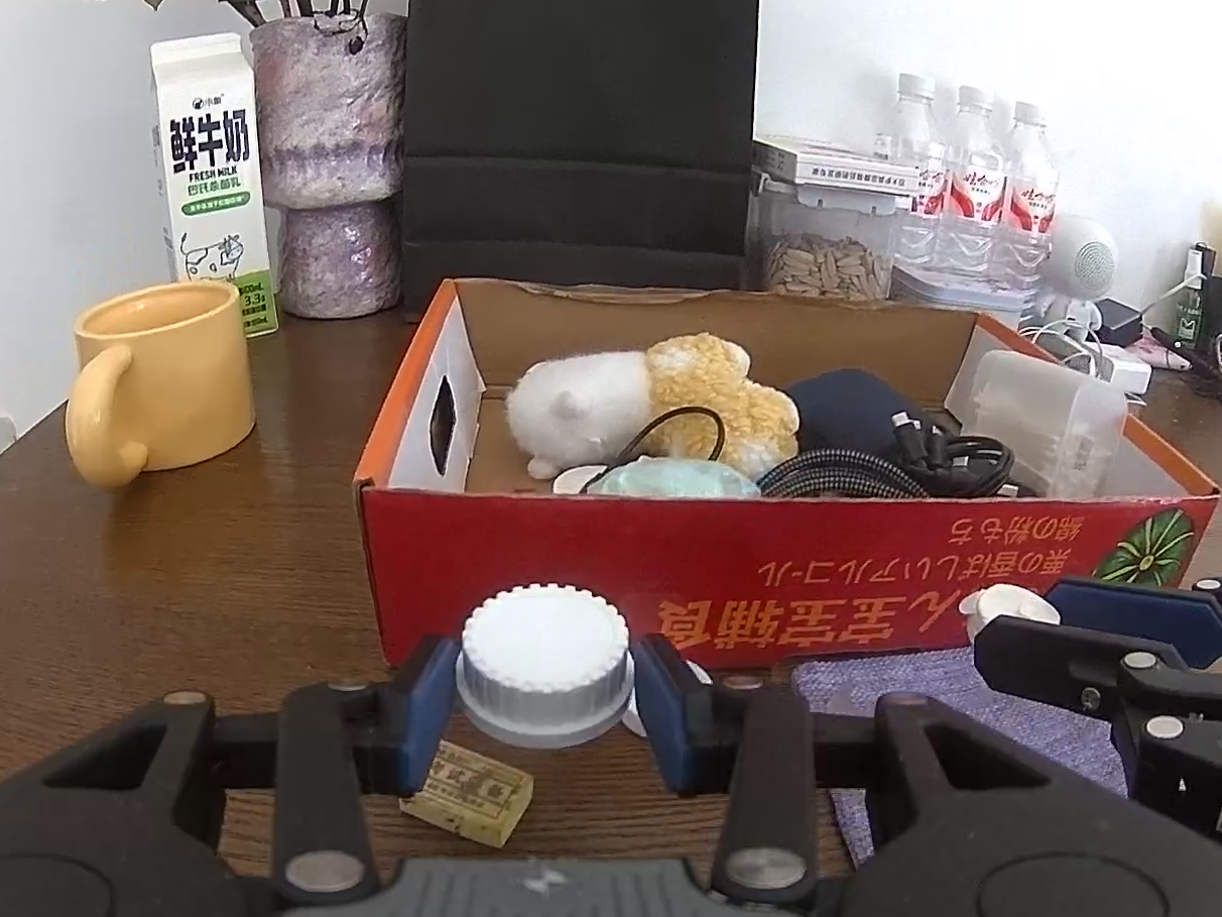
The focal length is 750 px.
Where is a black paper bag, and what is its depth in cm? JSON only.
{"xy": [582, 49], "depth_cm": 47.6}
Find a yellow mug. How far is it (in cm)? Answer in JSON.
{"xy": [161, 395], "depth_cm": 33.8}
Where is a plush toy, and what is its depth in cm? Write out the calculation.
Location: (571, 409)
Edges: (506, 406), (793, 406)
Span in pixels = 793 - 506 = 287 px
Actual span: about 13.0 cm
Distance from the camera = focal length * actual span / span in pixels = 750 * 13.0 / 287 = 34.0 cm
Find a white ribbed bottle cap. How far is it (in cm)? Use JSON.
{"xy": [542, 668], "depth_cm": 14.2}
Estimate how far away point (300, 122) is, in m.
0.49
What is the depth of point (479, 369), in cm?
43.0
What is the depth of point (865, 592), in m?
0.23
